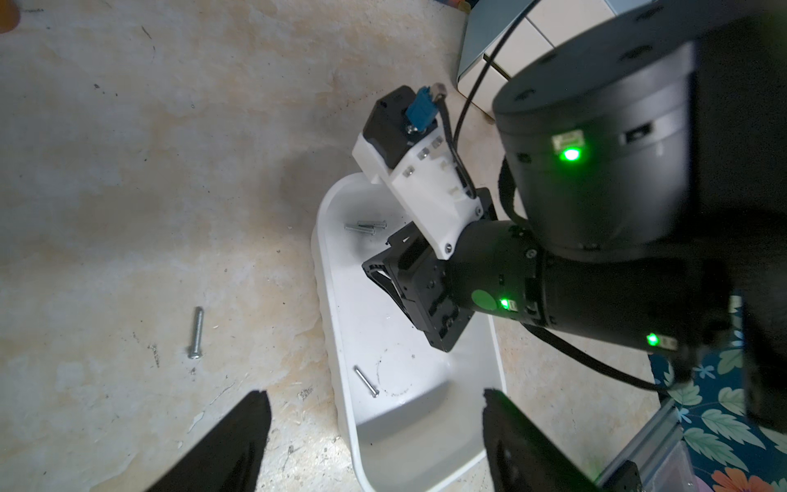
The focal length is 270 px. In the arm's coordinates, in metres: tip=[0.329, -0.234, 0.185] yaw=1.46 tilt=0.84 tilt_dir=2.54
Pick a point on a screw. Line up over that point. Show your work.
Screw: at (195, 354)
Where the gripper would land: (293, 352)
Offset right in the image ≈ -0.072 m
Offset up in the image ≈ 0.002 m
Image right, in the arm's axes = (cos(yaw), sin(yaw)) = (cos(1.46), sin(1.46)) = (0.111, 0.994)
Image up, in the arm's axes = (-sin(yaw), cos(yaw)) = (-0.994, 0.111)
Move = offset right * image right + offset up * image up = -0.072 * (0.111, 0.994) + 0.002 * (-0.994, 0.111) = (-0.010, -0.071) m
Goal = tip + move = (0.329, -0.234) + (-0.010, -0.071) = (0.319, -0.305) m
Length of the move = sqrt((-0.010)^2 + (-0.071)^2) = 0.072 m
Lined up to begin with (within 0.02 m)? 0.072 >= 0.02, so no
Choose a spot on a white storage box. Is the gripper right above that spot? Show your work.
White storage box: at (411, 433)
Where the gripper would land: (293, 352)
Offset right in the image ≈ 0.116 m
Offset up in the image ≈ -0.075 m
Image right, in the arm's axes = (cos(yaw), sin(yaw)) = (cos(1.46), sin(1.46)) = (0.111, 0.994)
Image up, in the arm's axes = (-sin(yaw), cos(yaw)) = (-0.994, 0.111)
Move = offset right * image right + offset up * image up = 0.116 * (0.111, 0.994) + (-0.075) * (-0.994, 0.111) = (0.087, 0.107) m
Goal = tip + move = (0.329, -0.234) + (0.087, 0.107) = (0.416, -0.127) m
Length of the move = sqrt(0.087^2 + 0.107^2) = 0.138 m
Lined up (within 0.02 m)? 0.138 >= 0.02, so no
